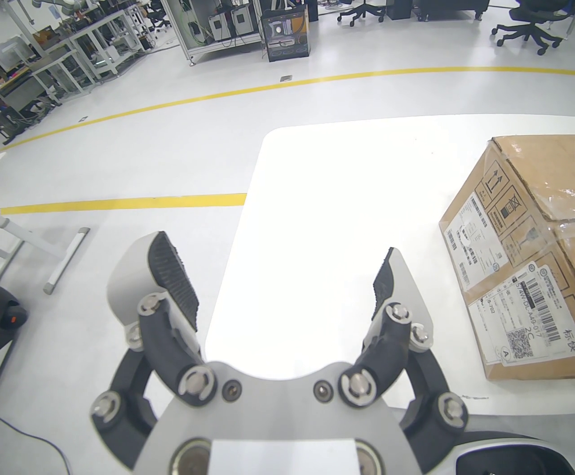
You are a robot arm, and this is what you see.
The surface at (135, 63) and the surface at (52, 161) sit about 253 cm from each other.
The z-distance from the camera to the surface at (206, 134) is 178 cm.
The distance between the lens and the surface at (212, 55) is 282 cm.
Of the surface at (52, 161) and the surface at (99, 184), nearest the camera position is the surface at (99, 184).
